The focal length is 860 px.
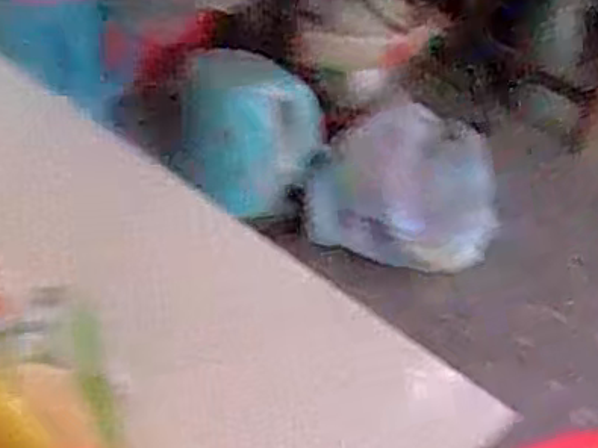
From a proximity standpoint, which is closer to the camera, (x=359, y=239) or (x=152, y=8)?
(x=152, y=8)

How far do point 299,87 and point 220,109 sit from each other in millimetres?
125

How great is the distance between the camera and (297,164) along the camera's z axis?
1.339 meters

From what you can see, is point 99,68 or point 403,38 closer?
point 99,68

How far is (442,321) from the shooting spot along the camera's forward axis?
1387 mm

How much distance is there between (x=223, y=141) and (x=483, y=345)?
1.711 feet

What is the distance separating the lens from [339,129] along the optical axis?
135.1 centimetres

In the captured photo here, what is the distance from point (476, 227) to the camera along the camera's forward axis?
1.346 m

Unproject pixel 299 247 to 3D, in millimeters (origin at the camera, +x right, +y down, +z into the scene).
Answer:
(0, 38, 1391)

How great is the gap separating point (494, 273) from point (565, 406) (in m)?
0.228

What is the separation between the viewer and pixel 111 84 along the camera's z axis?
4.069ft

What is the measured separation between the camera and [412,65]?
1.395 meters

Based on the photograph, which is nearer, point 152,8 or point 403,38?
point 152,8

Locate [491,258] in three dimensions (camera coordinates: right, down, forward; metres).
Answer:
(0.301, 0.053, 1.326)

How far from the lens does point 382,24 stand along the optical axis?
1326mm

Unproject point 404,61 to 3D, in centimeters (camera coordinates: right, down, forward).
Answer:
(17.0, -26.2, 137.0)

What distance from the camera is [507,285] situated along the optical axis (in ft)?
4.307

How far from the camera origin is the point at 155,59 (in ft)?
4.129

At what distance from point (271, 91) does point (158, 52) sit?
176mm

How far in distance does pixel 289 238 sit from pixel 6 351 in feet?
2.980

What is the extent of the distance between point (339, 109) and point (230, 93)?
173 millimetres
